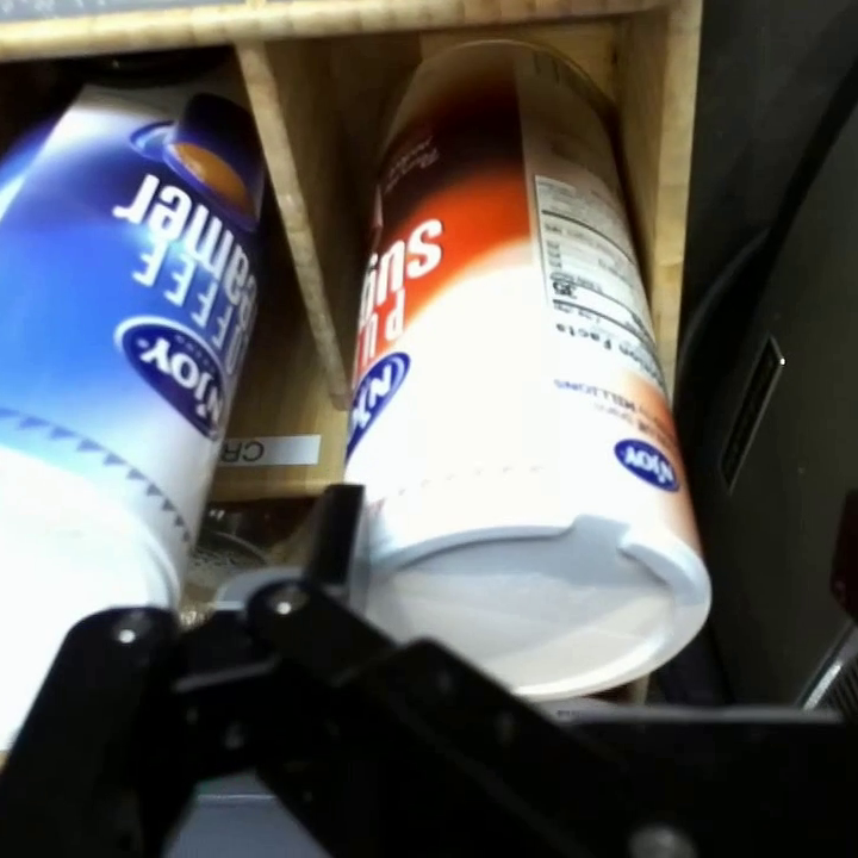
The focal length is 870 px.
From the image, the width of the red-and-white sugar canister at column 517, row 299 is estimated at 0.068 metres.
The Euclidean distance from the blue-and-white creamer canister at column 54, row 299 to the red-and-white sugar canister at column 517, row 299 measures 0.094 metres.
